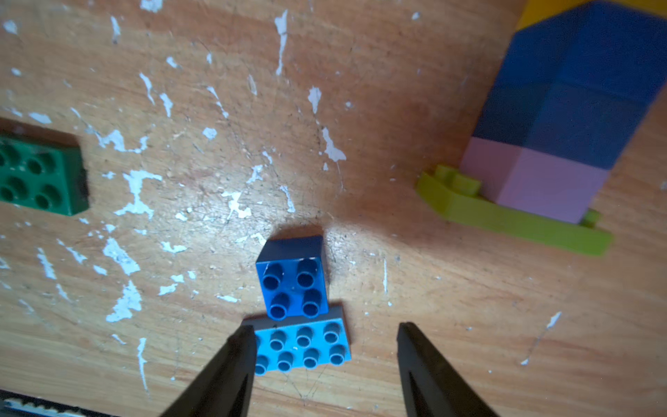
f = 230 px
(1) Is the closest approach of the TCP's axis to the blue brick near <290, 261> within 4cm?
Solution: Yep.
